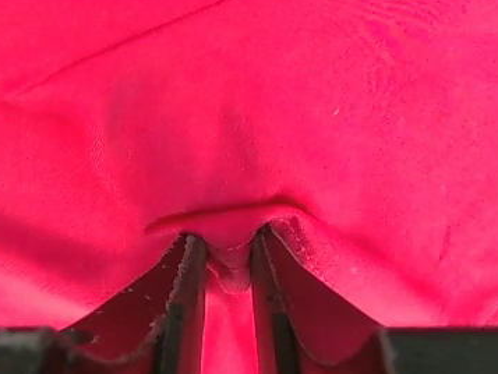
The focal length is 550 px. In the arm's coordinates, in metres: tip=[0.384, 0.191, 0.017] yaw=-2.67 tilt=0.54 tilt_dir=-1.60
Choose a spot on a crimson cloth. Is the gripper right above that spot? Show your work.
Crimson cloth: at (77, 43)
Where the gripper would land: (226, 236)
Error right in the image ≈ -0.033 m
Error up in the image ≈ 0.054 m
Image right, in the arm's axes = (cos(yaw), sin(yaw)) = (cos(-2.67), sin(-2.67)) = (-0.891, -0.454)
Image up, in the arm's axes = (-sin(yaw), cos(yaw)) = (0.454, -0.891)
Move = error right × image right + error up × image up = -0.033 × (-0.891, -0.454) + 0.054 × (0.454, -0.891) = (0.054, -0.033) m
New position = tip + move = (0.384, 0.191) + (0.054, -0.033) = (0.438, 0.158) m
Distance to move = √(0.054² + (-0.033)²) = 0.063 m
Lined up (within 0.02 m)? 0.063 ≥ 0.02, so no
